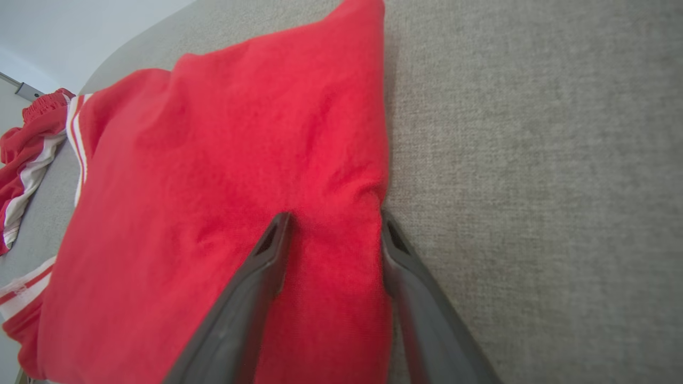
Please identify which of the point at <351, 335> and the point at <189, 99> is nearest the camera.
the point at <351, 335>
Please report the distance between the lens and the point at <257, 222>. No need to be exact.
109mm
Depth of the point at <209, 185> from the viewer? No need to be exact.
116mm
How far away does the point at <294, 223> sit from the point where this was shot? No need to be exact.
104mm
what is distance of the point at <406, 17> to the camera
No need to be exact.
122mm
